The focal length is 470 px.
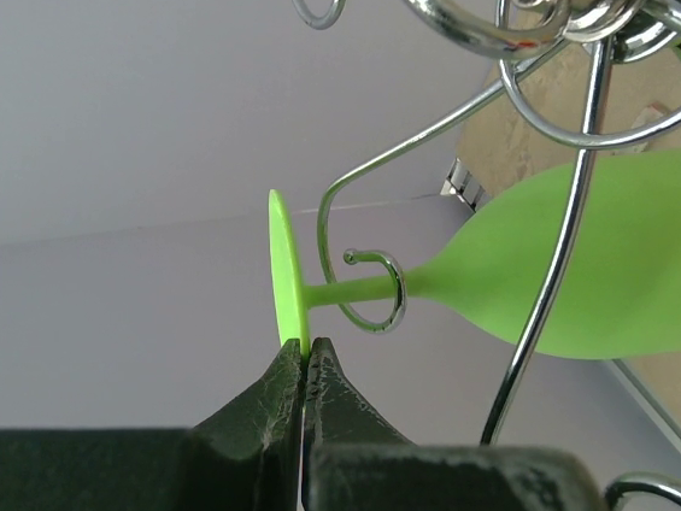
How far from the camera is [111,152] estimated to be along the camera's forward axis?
1.432 feet

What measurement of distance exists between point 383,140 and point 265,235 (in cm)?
17.9

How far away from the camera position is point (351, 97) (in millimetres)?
500

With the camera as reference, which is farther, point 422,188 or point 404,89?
point 422,188

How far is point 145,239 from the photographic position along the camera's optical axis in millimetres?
499

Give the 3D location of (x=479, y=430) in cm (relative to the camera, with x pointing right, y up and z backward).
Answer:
(12.9, -16.3, -43.0)

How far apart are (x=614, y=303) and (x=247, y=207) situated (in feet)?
1.468

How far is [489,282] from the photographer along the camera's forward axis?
6.18 inches

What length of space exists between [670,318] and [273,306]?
36.7 centimetres

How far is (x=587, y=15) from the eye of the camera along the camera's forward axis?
0.078 meters

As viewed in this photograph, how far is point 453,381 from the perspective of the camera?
0.461 m

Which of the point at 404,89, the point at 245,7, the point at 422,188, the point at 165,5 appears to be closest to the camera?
the point at 165,5

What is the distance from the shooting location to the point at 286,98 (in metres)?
0.471

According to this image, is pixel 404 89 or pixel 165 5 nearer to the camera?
pixel 165 5

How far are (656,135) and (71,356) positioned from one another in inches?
17.21

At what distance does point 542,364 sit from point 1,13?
0.564 meters

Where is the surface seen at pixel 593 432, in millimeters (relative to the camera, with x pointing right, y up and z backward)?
(244, -170, -445)

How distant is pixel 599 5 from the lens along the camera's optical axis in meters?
0.077

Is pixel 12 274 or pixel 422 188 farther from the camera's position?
pixel 422 188

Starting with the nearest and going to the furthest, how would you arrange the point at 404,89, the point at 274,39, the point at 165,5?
the point at 165,5
the point at 274,39
the point at 404,89

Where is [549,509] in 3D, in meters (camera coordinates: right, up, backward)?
(0.014, -0.017, -0.030)

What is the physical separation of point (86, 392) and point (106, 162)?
21.0 centimetres

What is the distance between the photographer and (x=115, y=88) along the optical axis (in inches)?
15.77
